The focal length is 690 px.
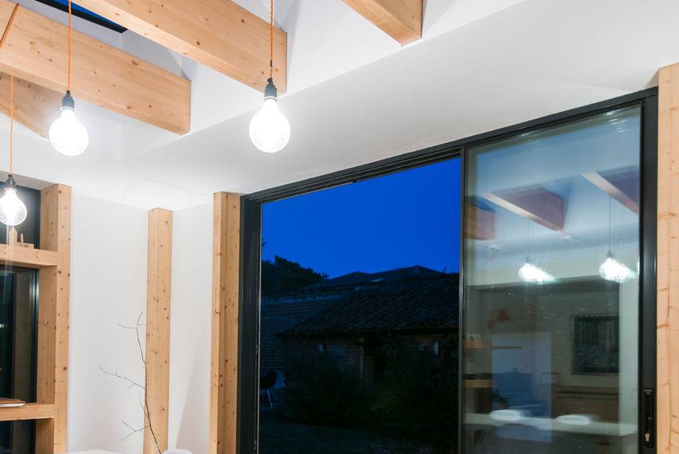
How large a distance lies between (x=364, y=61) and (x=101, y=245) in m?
3.18

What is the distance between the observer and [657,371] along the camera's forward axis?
118 inches

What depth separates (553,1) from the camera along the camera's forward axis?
8.39 feet

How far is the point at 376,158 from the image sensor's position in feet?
14.7

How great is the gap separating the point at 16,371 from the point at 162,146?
2.12 metres

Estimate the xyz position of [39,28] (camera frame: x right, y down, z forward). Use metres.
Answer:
(-1.47, -0.97, 3.44)

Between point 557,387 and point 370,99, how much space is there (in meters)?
1.71

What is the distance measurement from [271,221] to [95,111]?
1529 mm

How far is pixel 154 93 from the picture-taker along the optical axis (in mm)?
3914

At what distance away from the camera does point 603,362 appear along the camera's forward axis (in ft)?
10.9

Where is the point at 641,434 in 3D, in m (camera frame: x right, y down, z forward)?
(1.37, 0.94, 3.12)

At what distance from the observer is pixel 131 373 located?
18.1ft

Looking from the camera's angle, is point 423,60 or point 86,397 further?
point 86,397

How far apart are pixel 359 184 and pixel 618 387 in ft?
7.11

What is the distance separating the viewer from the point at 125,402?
5.43 m

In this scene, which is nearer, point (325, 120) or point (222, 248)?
point (325, 120)

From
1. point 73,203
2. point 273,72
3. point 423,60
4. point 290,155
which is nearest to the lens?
point 423,60

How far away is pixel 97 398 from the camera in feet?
17.2

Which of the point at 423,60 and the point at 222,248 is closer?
the point at 423,60

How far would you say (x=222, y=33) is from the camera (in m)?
3.25

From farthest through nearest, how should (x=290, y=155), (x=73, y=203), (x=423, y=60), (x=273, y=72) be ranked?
(x=73, y=203)
(x=290, y=155)
(x=273, y=72)
(x=423, y=60)

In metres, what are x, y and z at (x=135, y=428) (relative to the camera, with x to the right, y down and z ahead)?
(-1.64, 1.62, 5.46)

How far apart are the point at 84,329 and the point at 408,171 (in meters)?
2.77
